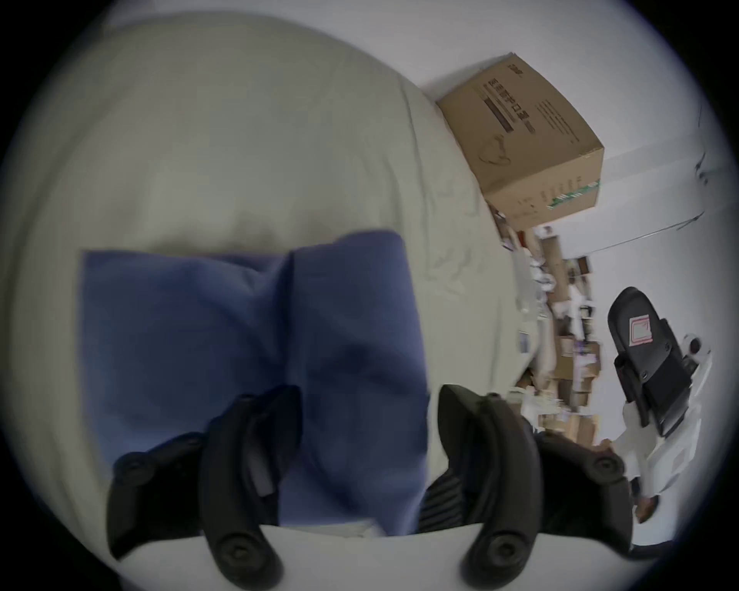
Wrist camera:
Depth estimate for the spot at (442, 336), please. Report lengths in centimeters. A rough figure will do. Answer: About 28 cm from the camera.
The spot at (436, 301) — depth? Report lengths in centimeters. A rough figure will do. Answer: Estimated at 29 cm.
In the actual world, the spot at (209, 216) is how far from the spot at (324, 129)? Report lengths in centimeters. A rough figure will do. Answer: 17 cm or so.
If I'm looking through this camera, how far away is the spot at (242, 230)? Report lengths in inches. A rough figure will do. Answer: Its depth is about 5 in.
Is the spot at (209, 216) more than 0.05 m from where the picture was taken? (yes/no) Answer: yes
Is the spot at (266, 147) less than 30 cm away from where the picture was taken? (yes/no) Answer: yes
